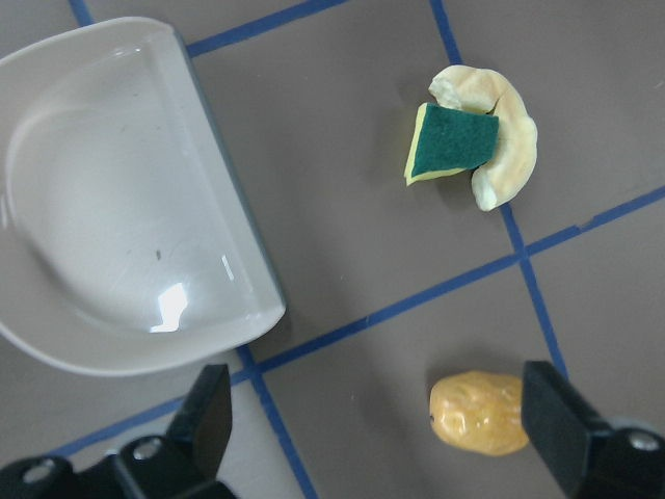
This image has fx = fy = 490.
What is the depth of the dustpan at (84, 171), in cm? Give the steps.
True span ≈ 23.5 cm
Edges: (33, 43), (163, 370)
Span in the image = √((163 − 33)² + (370 − 43)²) = 352 px
Distance = focal length × true span ÷ span in the image = 490 × 23.5 ÷ 352 = 32.7 cm
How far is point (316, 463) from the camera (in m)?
0.402
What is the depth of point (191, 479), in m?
0.082
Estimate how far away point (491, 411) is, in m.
0.358
